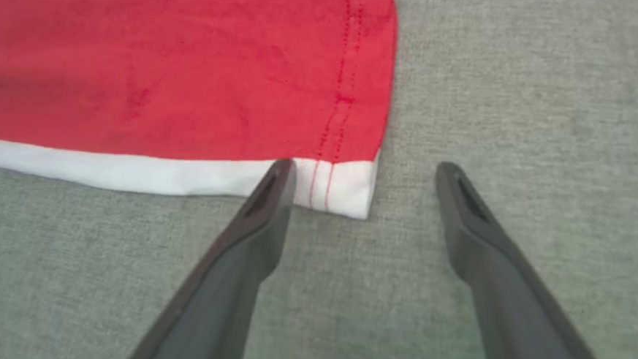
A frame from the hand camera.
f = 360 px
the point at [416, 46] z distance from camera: 4.9 in.
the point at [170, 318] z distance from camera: 2.6 in.
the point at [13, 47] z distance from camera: 6.2 in.
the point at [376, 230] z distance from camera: 4.1 in.
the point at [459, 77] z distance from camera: 4.5 in.
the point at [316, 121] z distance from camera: 4.7 in.
